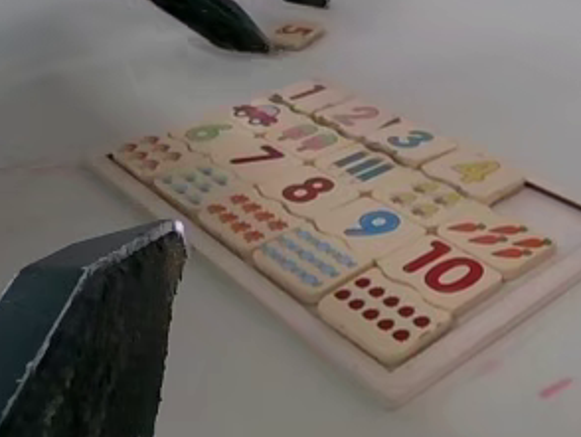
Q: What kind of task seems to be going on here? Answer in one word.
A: Puzzle
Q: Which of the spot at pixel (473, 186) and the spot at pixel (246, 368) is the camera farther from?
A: the spot at pixel (473, 186)
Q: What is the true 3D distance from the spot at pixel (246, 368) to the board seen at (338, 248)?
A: about 6.0 cm
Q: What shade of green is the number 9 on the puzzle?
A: The number 9 is blue, not green.
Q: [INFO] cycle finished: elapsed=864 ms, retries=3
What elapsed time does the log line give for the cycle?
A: The log line gives an elapsed time of 864 ms.
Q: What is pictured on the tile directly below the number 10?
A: It has rows of small dark red round shapes on it.
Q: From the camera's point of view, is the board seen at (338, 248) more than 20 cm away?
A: yes
